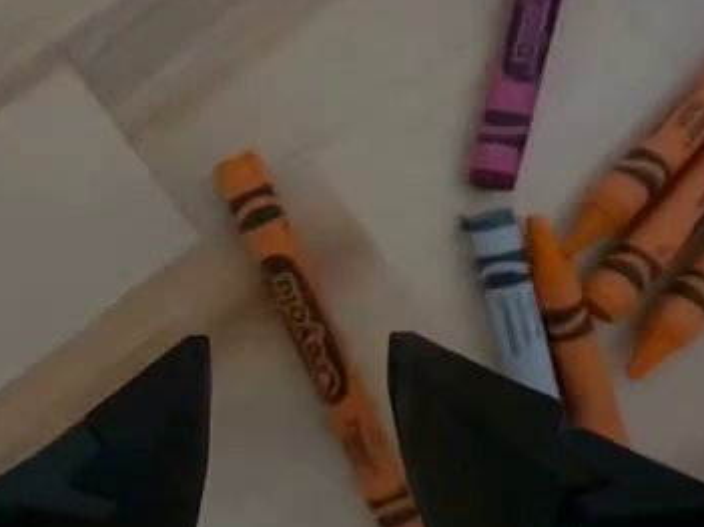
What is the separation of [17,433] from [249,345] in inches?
1.84

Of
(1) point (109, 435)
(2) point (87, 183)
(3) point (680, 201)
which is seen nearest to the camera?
(1) point (109, 435)

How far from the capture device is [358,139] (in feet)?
0.413

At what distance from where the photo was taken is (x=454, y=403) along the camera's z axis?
81 mm

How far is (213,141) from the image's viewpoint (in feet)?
0.391

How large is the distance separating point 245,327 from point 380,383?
0.029m

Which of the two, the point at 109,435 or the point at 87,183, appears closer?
the point at 109,435

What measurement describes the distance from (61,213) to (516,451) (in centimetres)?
8.7

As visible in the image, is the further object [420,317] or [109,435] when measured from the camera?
[420,317]

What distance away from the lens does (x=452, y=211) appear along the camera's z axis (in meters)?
0.131

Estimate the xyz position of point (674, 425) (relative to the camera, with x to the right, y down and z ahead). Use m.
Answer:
(0.066, 0.034, 0.147)

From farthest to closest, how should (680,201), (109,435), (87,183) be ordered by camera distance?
(680,201) → (87,183) → (109,435)

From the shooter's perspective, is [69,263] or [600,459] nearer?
[600,459]

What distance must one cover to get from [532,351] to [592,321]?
18mm

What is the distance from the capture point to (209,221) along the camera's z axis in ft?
0.393

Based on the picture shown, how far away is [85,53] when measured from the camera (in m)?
0.112

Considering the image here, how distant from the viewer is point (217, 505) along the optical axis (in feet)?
0.408

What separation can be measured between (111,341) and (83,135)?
39mm

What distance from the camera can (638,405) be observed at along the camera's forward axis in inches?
5.68

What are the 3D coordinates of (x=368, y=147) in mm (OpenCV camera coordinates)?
(3, -22, 126)

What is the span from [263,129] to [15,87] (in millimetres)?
46

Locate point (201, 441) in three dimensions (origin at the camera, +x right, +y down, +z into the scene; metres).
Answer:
(-0.020, 0.024, 0.085)

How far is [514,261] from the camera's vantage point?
5.01 inches
